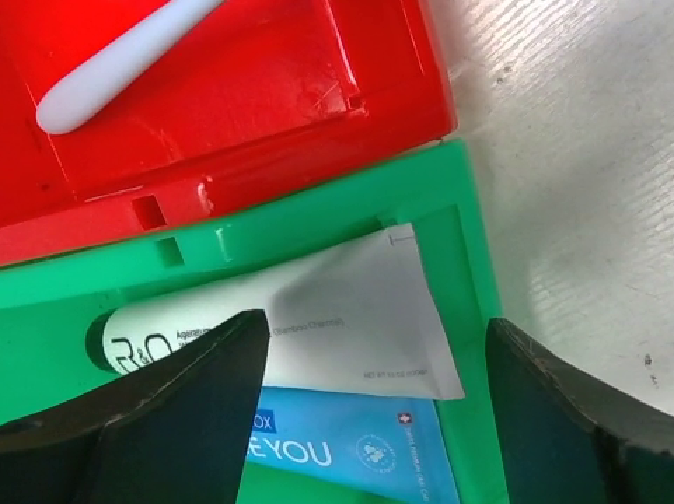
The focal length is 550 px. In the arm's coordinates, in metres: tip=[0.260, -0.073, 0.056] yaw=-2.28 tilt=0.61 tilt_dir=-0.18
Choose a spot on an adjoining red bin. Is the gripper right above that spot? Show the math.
Adjoining red bin: pixel (313, 79)
Spot straight below the gripper: (373, 327)
Offset right in the image ~ -0.035 m
Offset up in the image ~ 0.061 m
Image right, in the arm's axes = (cos(yaw), sin(yaw)) = (cos(-2.28), sin(-2.28)) = (-0.651, -0.759)
Image up, in the arm's axes = (-sin(yaw), cos(yaw)) = (0.759, -0.651)
Move = offset right * image right + offset up * image up = -0.035 * (-0.651, -0.759) + 0.061 * (0.759, -0.651) = (0.069, -0.013) m
Goal = tip + move = (0.260, -0.073) + (0.069, -0.013) = (0.329, -0.086) m
Distance to move = sqrt(0.069**2 + (-0.013)**2) = 0.070 m
Lined up (within 0.02 m)? 0.070 >= 0.02, so no
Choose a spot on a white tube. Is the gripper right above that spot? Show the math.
White tube: pixel (353, 317)
Spot straight below the gripper: (373, 327)
Offset right in the image ~ -0.006 m
Offset up in the image ~ 0.002 m
Image right, in the arm's axes = (cos(yaw), sin(yaw)) = (cos(-2.28), sin(-2.28)) = (-0.651, -0.759)
Image up, in the arm's axes = (-sin(yaw), cos(yaw)) = (0.759, -0.651)
Move = offset right * image right + offset up * image up = -0.006 * (-0.651, -0.759) + 0.002 * (0.759, -0.651) = (0.005, 0.003) m
Goal = tip + move = (0.260, -0.073) + (0.005, 0.003) = (0.265, -0.070) m
Distance to move = sqrt(0.005**2 + 0.003**2) = 0.006 m
Lined up (within 0.02 m)? 0.006 < 0.02, so yes
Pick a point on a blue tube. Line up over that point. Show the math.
Blue tube: pixel (369, 443)
Spot straight below the gripper: (373, 327)
Offset right in the image ~ -0.003 m
Offset up in the image ~ -0.042 m
Image right, in the arm's axes = (cos(yaw), sin(yaw)) = (cos(-2.28), sin(-2.28)) = (-0.651, -0.759)
Image up, in the arm's axes = (-sin(yaw), cos(yaw)) = (0.759, -0.651)
Move = offset right * image right + offset up * image up = -0.003 * (-0.651, -0.759) + (-0.042) * (0.759, -0.651) = (-0.030, 0.030) m
Goal = tip + move = (0.260, -0.073) + (-0.030, 0.030) = (0.230, -0.043) m
Distance to move = sqrt((-0.030)**2 + 0.030**2) = 0.042 m
Lined up before the move (within 0.02 m)? 0.042 >= 0.02, so no
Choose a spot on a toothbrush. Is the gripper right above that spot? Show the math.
Toothbrush: pixel (101, 79)
Spot straight below the gripper: (373, 327)
Offset right in the image ~ -0.102 m
Offset up in the image ~ 0.061 m
Image right, in the arm's axes = (cos(yaw), sin(yaw)) = (cos(-2.28), sin(-2.28)) = (-0.651, -0.759)
Image up, in the arm's axes = (-sin(yaw), cos(yaw)) = (0.759, -0.651)
Move = offset right * image right + offset up * image up = -0.102 * (-0.651, -0.759) + 0.061 * (0.759, -0.651) = (0.113, 0.038) m
Goal = tip + move = (0.260, -0.073) + (0.113, 0.038) = (0.373, -0.035) m
Distance to move = sqrt(0.113**2 + 0.038**2) = 0.119 m
Lined up (within 0.02 m)? 0.119 >= 0.02, so no
